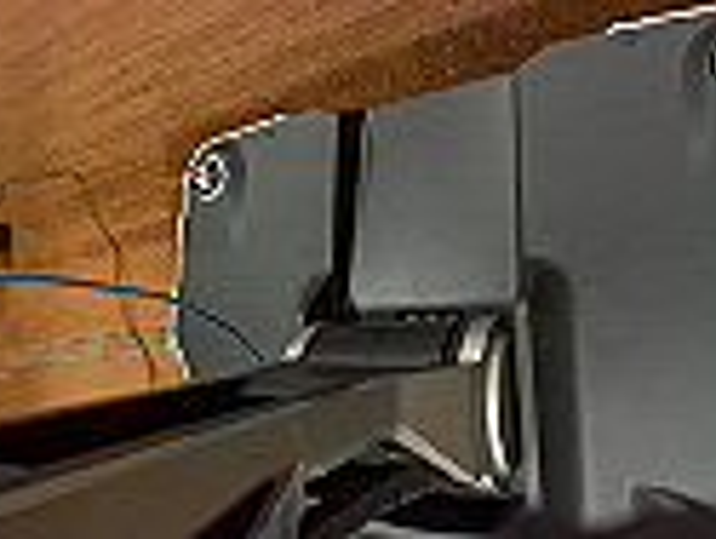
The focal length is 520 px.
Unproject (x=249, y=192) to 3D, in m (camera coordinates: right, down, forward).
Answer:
(-0.124, -0.089, 0.607)

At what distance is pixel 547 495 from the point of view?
1.238 ft

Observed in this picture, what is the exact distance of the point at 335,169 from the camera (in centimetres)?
55.0

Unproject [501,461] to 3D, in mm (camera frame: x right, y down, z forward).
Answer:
(96, 129, 342)

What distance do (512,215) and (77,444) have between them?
14.81 inches

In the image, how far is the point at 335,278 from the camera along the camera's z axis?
532 mm

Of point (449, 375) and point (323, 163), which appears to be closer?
point (449, 375)

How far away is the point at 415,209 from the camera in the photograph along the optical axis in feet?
1.749

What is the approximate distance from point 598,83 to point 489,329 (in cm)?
23.0

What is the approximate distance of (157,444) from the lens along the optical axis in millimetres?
166

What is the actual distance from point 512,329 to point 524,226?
98 mm

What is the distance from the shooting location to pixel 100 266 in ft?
3.099

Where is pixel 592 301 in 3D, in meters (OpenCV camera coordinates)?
(0.181, 0.024, 0.391)

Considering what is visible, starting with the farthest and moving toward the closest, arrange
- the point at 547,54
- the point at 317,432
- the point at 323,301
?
the point at 323,301
the point at 547,54
the point at 317,432

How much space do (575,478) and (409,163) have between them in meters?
0.338

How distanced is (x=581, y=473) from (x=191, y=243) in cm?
49.0

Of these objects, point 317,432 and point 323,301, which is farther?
point 323,301

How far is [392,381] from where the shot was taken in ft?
0.922

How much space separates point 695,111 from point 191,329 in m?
0.548

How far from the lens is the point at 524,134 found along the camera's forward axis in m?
0.441

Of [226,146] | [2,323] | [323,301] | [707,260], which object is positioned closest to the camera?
[707,260]

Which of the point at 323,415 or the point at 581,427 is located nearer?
the point at 323,415

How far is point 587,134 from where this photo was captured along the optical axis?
0.415m
